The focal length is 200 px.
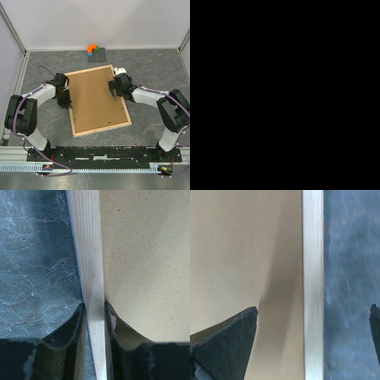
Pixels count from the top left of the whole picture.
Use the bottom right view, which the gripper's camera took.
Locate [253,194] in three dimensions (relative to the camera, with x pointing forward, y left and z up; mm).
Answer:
(167, 25, 74)

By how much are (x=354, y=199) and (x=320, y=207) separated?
31 mm

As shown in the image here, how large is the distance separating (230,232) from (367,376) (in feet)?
0.59

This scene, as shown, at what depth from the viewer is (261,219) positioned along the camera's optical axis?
0.17m

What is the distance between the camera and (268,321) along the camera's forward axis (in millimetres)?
174

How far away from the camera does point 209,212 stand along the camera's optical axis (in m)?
0.17

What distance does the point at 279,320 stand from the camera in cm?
17.3

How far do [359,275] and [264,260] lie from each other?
8.4 centimetres

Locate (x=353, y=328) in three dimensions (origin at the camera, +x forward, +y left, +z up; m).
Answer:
(0.174, -0.063, -0.040)

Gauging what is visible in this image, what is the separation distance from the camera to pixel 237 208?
169 mm

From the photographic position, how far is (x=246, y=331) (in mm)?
130

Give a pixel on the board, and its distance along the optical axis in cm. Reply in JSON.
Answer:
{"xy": [204, 247], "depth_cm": 17.4}

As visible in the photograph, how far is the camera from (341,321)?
174 mm

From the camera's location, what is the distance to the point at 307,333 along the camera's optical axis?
6.71 inches

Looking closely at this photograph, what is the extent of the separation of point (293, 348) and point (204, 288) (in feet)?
0.30
